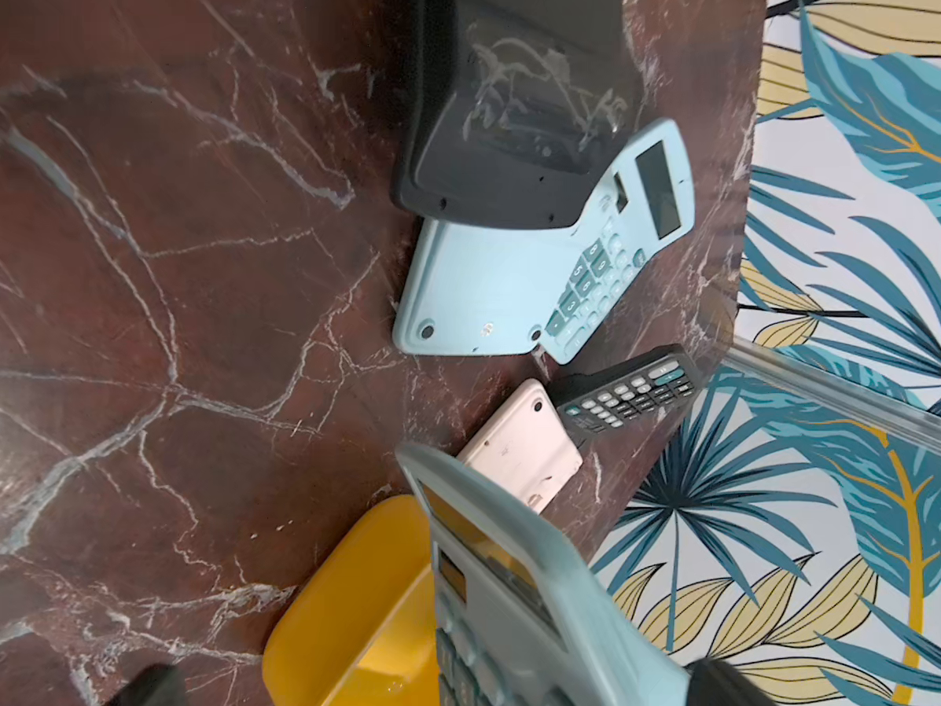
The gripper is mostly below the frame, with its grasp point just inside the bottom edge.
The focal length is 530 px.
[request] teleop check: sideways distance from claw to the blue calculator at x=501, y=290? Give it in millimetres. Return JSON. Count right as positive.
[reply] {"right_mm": 38}
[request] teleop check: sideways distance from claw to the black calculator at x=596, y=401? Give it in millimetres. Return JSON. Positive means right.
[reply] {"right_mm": 134}
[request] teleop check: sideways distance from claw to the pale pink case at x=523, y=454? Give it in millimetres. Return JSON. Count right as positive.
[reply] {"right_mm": 69}
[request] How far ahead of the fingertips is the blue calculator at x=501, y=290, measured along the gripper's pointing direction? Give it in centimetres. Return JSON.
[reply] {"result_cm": 23.0}
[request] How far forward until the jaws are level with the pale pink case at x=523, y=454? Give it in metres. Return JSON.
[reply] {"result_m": 0.284}
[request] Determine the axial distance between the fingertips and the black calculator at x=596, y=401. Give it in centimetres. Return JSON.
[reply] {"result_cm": 32.3}
